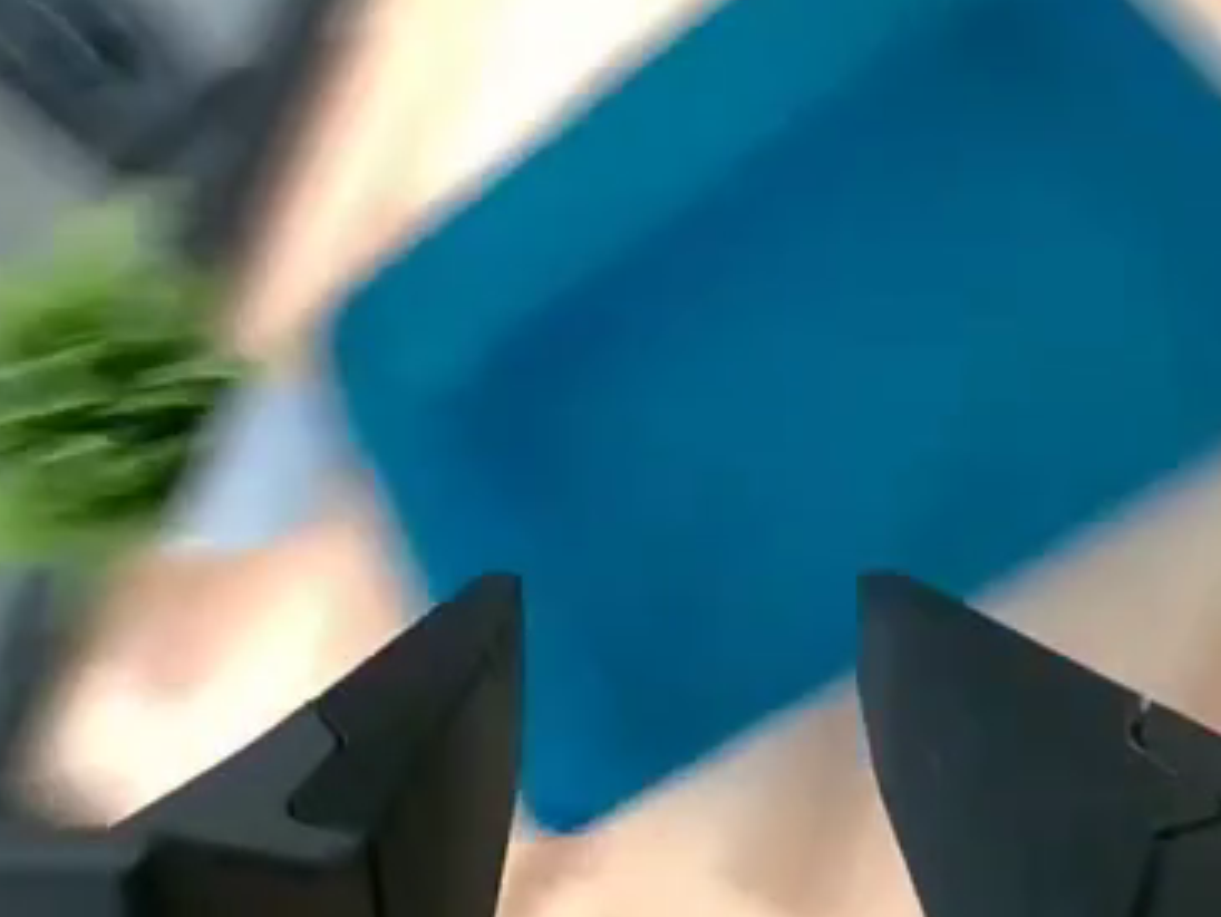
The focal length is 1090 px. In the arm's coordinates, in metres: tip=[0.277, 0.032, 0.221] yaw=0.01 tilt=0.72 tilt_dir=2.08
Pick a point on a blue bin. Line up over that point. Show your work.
Blue bin: at (911, 266)
Going straight down, the gripper lands at: (949, 702)
Error right in the picture: about 0.001 m
Error up in the picture: about 0.136 m
Picture right, in the arm's axes = (cos(yaw), sin(yaw)) = (cos(0.01), sin(0.01)) = (1.000, 0.010)
Picture up, in the arm's axes = (-sin(yaw), cos(yaw)) = (-0.010, 1.000)
Move = error right * picture right + error up * picture up = 0.001 * (1.000, 0.010) + 0.136 * (-0.010, 1.000) = (0.000, 0.136) m
New position = tip + move = (0.277, 0.032) + (0.000, 0.136) = (0.277, 0.168) m
Length of the move = sqrt(0.000^2 + 0.136^2) = 0.136 m
Lined up already (within 0.02 m)? 0.136 >= 0.02, so no
